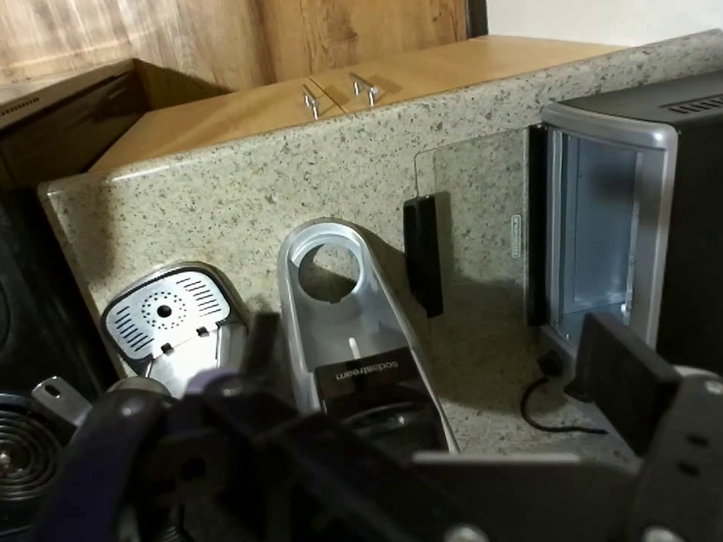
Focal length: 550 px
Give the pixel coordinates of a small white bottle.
not in this picture
Which is nearer to us in this shot, the point at (456, 31) or the point at (475, 172)?
the point at (475, 172)
What depth would a depth sensor at the camera report for the machine seen at (309, 330), in cm?
61.7 centimeters
